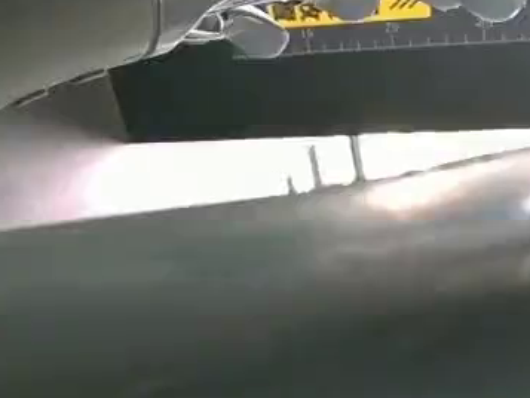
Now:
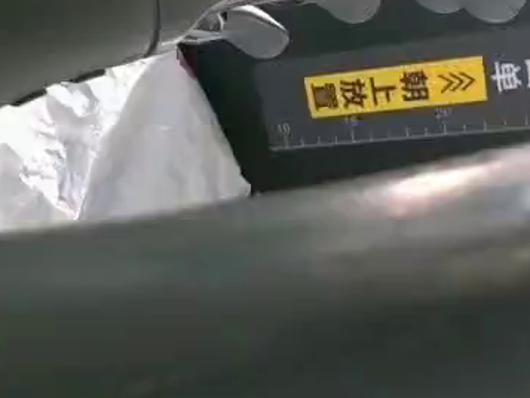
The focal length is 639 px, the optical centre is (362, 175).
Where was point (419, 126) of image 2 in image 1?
[368, 41]
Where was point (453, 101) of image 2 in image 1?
[400, 17]
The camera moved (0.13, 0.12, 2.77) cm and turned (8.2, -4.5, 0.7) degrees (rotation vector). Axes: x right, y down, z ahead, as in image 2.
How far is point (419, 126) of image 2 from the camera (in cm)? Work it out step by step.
Same point in image 1: (368, 41)
Lens distortion: small
Corrected for the turn = (368, 41) rotated by (-8.2, 4.5, -0.7) degrees = (417, 134)
Shift in y = 134 - 126 = 8 px, too small to triangulate
Estimated depth ≈ 28.4 cm
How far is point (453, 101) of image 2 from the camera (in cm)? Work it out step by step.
Same point in image 1: (400, 17)
Lens distortion: small
Corrected for the turn = (400, 17) rotated by (-8.2, 4.5, -0.7) degrees = (448, 110)
Shift in y = 110 - 101 = 9 px, too small to triangulate
Estimated depth ≈ 27.7 cm
